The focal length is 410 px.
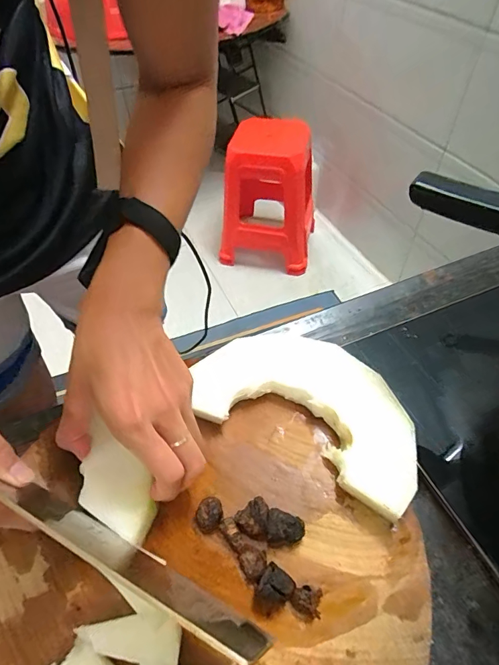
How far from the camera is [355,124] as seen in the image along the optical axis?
1.469 metres

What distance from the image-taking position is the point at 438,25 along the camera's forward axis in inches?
43.01

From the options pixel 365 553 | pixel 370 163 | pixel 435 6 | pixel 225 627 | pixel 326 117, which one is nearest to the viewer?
pixel 225 627

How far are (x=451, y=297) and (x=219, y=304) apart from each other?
117.9 cm

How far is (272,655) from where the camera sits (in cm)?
27.3

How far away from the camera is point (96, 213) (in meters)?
0.523

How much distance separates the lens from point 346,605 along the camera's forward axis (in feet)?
0.953

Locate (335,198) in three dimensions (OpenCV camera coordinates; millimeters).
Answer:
(352, -551, 1696)

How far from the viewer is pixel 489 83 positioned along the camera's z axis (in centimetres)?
93.5

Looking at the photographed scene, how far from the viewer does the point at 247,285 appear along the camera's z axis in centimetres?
160.4

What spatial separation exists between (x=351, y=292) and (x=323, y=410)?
1216 millimetres

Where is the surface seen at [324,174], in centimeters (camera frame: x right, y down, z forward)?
(30.9, -64.6, 168.6)

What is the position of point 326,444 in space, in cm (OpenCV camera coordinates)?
(6.8, 9.9, 36.6)

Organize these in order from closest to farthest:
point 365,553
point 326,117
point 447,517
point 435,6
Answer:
1. point 365,553
2. point 447,517
3. point 435,6
4. point 326,117

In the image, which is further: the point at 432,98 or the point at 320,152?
the point at 320,152

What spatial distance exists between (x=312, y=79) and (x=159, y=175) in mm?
1466

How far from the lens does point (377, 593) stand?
295 millimetres

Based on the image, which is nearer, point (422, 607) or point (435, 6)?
point (422, 607)

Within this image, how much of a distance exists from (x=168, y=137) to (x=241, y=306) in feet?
4.046

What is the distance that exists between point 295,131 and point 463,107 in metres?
0.480

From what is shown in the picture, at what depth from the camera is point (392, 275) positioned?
4.945ft

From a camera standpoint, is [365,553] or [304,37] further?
[304,37]

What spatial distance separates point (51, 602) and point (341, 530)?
218 mm
